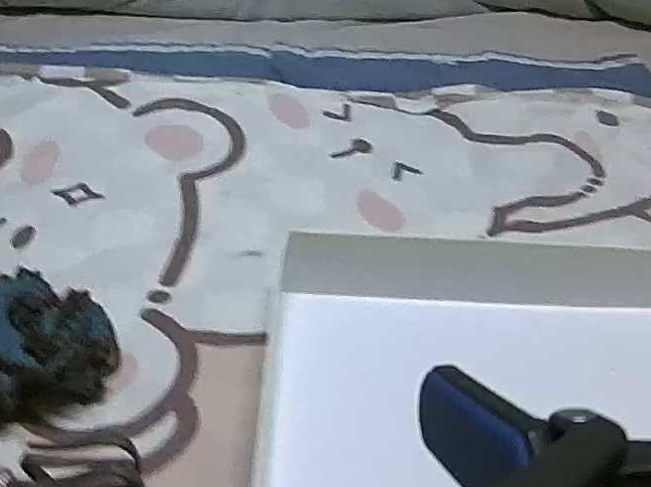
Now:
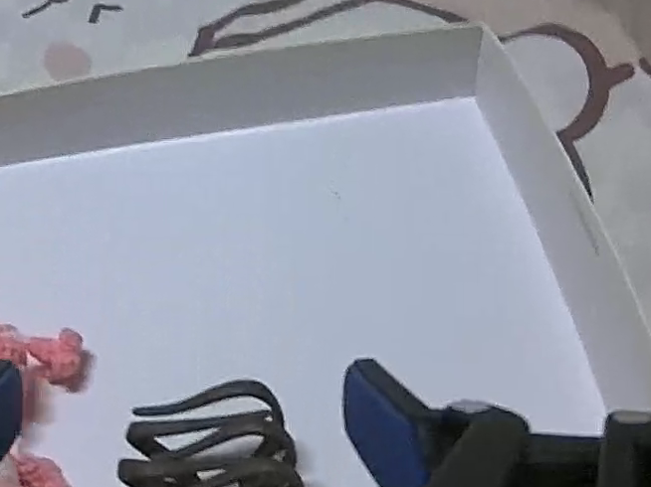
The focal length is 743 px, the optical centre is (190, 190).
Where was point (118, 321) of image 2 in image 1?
hidden
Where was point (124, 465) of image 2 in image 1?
out of view
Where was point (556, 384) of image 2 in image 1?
out of view
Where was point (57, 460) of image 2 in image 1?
out of view
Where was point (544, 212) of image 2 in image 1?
out of view
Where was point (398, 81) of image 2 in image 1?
out of view
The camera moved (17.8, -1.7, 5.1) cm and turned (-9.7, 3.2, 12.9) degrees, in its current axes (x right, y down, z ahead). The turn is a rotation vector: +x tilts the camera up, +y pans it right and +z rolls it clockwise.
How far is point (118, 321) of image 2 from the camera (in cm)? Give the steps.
Same point in image 1: hidden, so can't triangulate
Estimated depth ~ 33.2 cm
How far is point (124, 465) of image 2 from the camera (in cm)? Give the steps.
Same point in image 1: out of view, so can't triangulate
Estimated depth ~ 23.8 cm
